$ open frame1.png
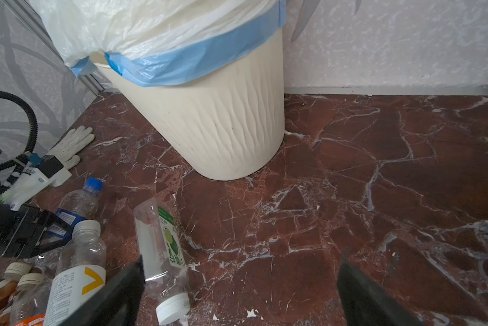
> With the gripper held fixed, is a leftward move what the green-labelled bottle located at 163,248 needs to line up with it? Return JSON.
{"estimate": false}
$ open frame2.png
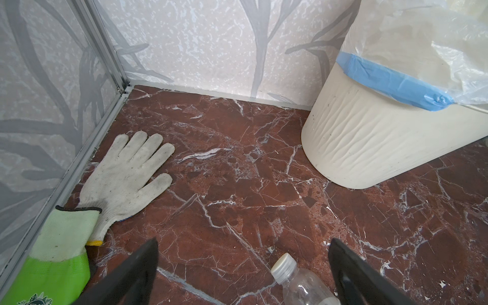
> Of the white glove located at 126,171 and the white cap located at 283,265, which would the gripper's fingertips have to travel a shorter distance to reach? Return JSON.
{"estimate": "white cap"}
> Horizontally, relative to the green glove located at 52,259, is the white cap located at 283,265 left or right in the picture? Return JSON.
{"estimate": "right"}
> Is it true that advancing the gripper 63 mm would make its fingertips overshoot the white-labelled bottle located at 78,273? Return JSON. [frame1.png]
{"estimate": false}
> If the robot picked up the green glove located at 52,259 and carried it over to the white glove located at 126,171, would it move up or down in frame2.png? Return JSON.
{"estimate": "up"}
